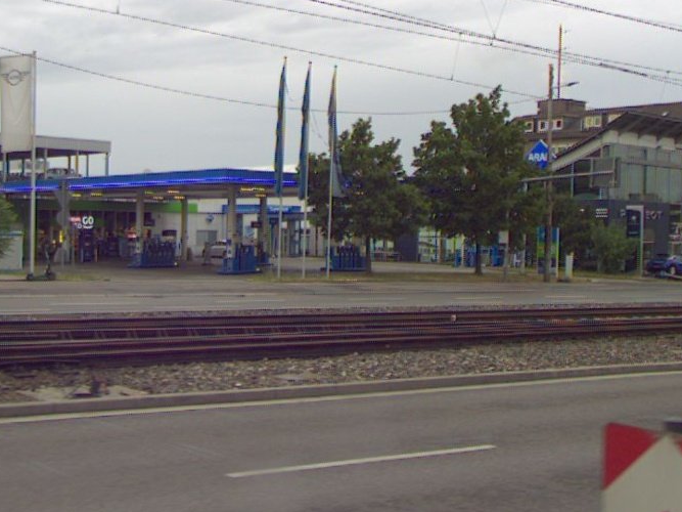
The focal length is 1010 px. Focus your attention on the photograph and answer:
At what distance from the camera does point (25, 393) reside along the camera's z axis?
426 inches

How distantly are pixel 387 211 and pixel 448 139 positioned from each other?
9791 millimetres

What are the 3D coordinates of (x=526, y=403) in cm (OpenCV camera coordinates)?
(210, 165, 1221)

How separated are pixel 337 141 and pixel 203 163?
733 centimetres

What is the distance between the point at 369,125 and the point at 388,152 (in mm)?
1972

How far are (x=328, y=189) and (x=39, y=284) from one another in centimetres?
2129

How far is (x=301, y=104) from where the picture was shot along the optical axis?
4886 cm

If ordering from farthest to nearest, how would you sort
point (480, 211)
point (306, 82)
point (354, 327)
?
1. point (480, 211)
2. point (306, 82)
3. point (354, 327)

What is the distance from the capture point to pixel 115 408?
1049cm

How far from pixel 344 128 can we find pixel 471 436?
45.6m

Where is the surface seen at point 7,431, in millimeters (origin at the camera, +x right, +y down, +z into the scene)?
(-2973, 1514, 8665)

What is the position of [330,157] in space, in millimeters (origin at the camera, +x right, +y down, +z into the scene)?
(-612, -4668, 50212)

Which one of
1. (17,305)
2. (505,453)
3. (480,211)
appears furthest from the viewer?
(480,211)

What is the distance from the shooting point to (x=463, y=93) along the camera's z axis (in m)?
59.4

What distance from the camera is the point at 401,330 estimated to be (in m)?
19.2

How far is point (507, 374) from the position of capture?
15.6 m

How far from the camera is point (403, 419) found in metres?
10.5

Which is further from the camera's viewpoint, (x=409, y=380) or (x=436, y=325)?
(x=436, y=325)

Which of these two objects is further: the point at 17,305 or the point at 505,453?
the point at 17,305

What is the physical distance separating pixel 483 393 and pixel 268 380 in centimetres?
269

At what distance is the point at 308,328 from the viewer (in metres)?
17.8

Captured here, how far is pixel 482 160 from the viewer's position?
58.8 m

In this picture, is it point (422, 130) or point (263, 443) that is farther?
point (422, 130)
